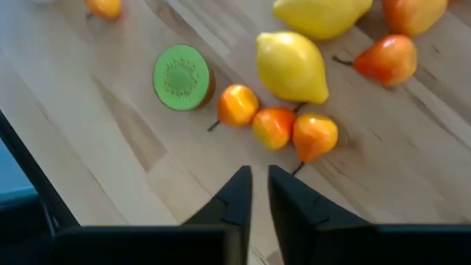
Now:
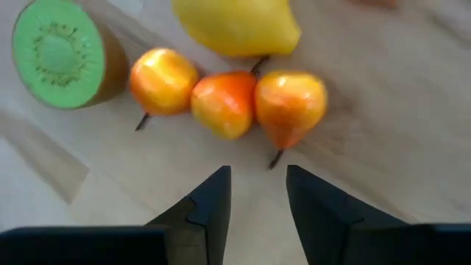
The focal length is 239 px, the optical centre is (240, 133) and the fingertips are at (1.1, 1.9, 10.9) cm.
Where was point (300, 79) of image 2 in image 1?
[324, 121]
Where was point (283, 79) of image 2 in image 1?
[313, 119]
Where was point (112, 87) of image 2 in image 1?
[205, 101]
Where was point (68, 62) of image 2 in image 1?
[185, 83]
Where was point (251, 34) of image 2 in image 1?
[299, 91]
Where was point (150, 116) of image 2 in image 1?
[219, 123]
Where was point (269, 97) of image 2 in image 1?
[302, 128]
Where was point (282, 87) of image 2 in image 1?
[311, 123]
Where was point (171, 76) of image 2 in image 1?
[245, 104]
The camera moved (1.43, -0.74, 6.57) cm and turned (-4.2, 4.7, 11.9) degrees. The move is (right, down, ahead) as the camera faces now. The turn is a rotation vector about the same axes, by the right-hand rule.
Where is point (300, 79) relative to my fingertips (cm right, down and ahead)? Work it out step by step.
Match in image 1: (324, 121)
Lens distortion: small, but the shift is too small to rely on once the turn is undone
Estimated depth ≈ 9.8 cm
Right of the camera = (x - centre x) · depth / focal length = (300 - 240) · 9.8 / 239 = 2.5 cm
Down from the camera = (y - centre y) · depth / focal length = (79 - 133) · 9.8 / 239 = -2.2 cm
Offset = (right, down, depth) - fingertips = (2.5, -2.2, 9.8) - (1.1, 1.9, 10.9) = (1.4, -4.1, -1.1) cm
Between the fingers? no
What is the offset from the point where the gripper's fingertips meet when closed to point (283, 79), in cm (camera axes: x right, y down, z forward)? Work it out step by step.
Match in image 1: (313, 119)
Lens distortion: small, but the shift is too small to rely on once the turn is undone
Estimated depth ≈ 9.8 cm
Right of the camera = (x - centre x) · depth / focal length = (283 - 240) · 9.8 / 239 = 1.8 cm
Down from the camera = (y - centre y) · depth / focal length = (79 - 133) · 9.8 / 239 = -2.2 cm
Offset = (right, down, depth) - fingertips = (1.8, -2.2, 9.8) - (1.1, 1.9, 10.9) = (0.7, -4.1, -1.1) cm
Between the fingers? no
